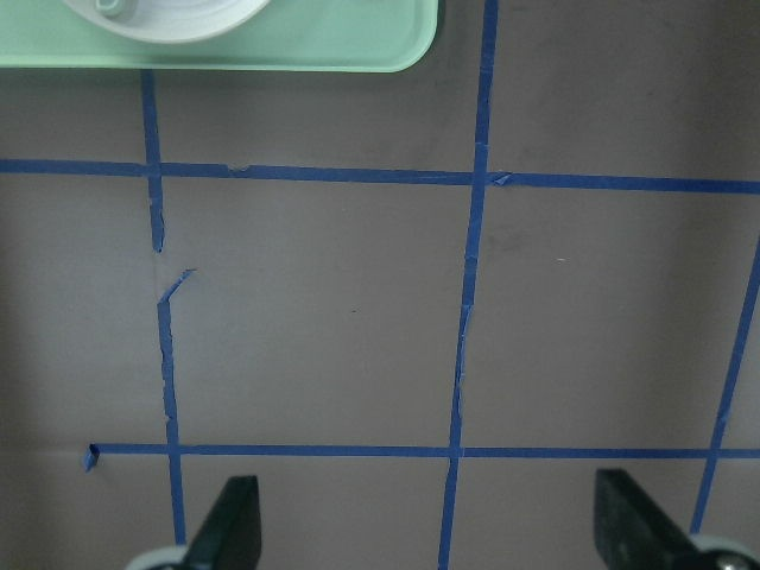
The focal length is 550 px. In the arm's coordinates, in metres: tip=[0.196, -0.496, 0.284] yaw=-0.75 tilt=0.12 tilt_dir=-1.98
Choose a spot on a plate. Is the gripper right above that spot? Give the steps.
Plate: pixel (146, 20)
Spot straight below the gripper: (385, 282)
Gap right in the image ≈ -0.159 m
Gap up in the image ≈ 0.192 m
Image right, in the arm's axes = (cos(yaw), sin(yaw)) = (cos(-0.75), sin(-0.75)) = (0.732, -0.682)
Image up, in the arm's axes = (-sin(yaw), cos(yaw)) = (0.682, 0.732)
Move = gap right * image right + gap up * image up = -0.159 * (0.732, -0.682) + 0.192 * (0.682, 0.732) = (0.015, 0.249) m
Goal = tip + move = (0.196, -0.496) + (0.015, 0.249) = (0.211, -0.247) m
Length of the move = sqrt(0.015^2 + 0.249^2) = 0.249 m
Lined up (within 0.02 m)? 0.249 >= 0.02, so no
